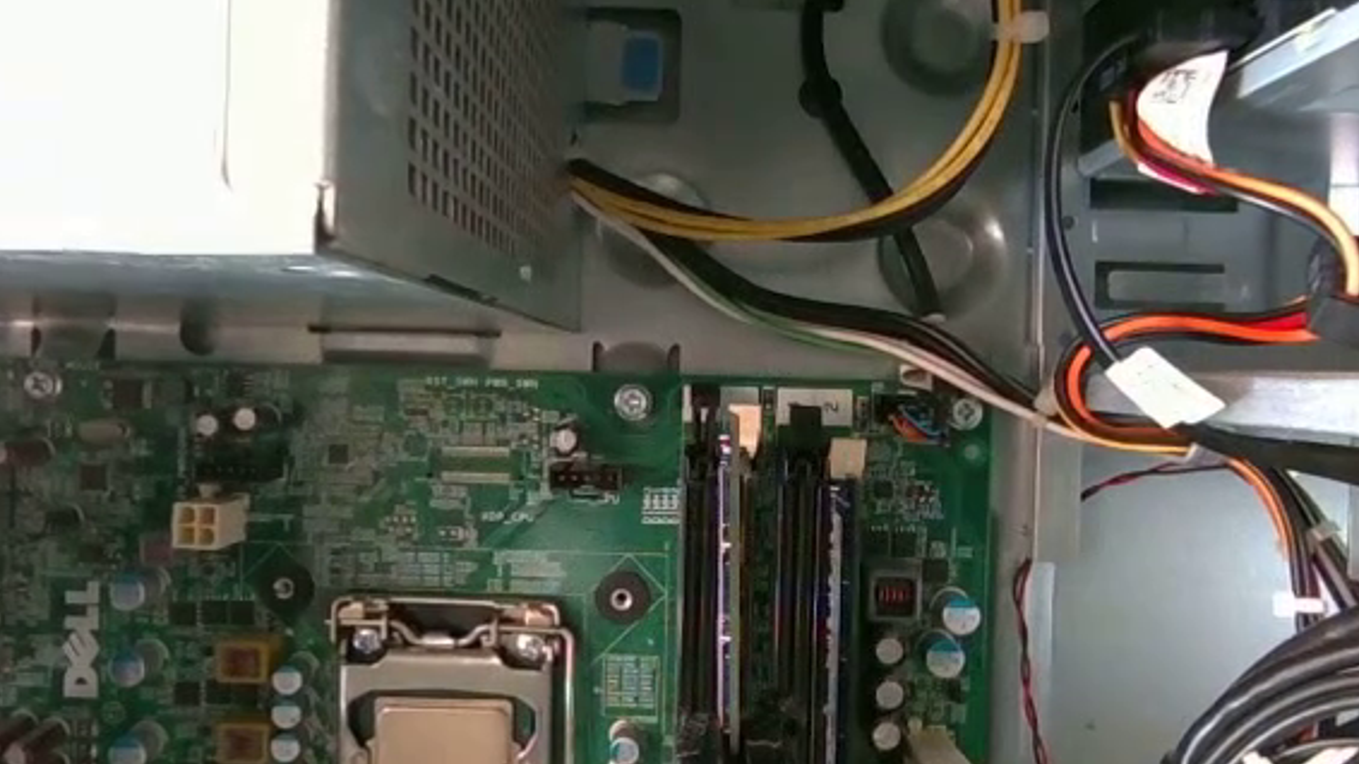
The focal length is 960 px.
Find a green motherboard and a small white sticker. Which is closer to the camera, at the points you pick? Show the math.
Green motherboard: pixel (289, 623), depth: about 20.9 cm
Small white sticker: pixel (1148, 380), depth: about 13.9 cm
Comparison: 13.9 < 20.9
Answer: small white sticker
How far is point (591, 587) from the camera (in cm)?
20.9
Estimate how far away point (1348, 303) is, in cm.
12.9
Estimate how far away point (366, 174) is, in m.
0.07
